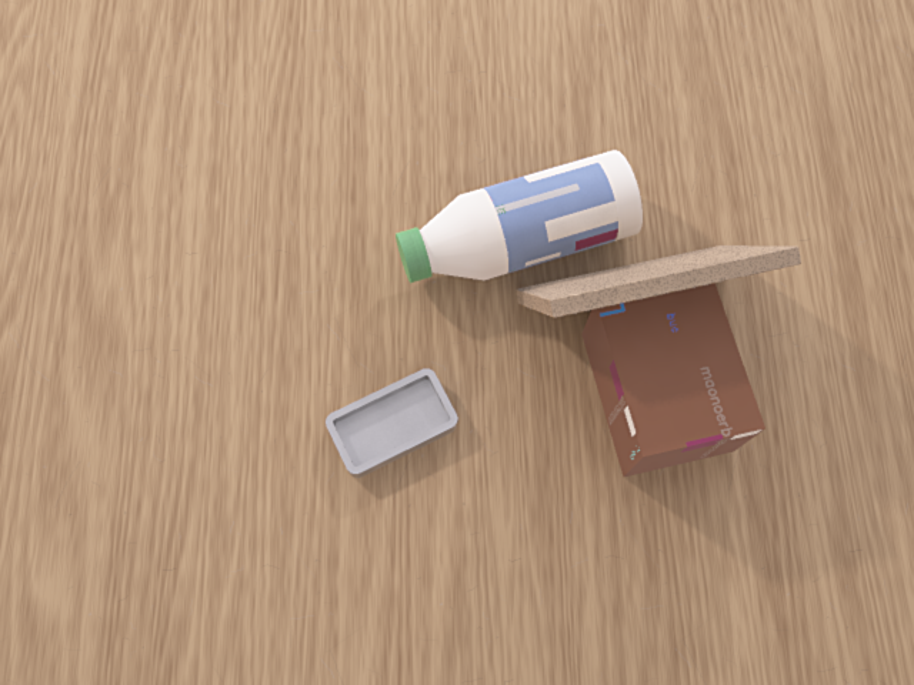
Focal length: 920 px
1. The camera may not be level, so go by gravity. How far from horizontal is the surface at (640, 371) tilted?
0 degrees
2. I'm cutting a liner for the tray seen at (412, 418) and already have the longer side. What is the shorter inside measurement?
3.0 cm
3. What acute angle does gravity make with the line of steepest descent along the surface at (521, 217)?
73 degrees
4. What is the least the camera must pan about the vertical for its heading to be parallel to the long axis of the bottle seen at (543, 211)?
70 degrees
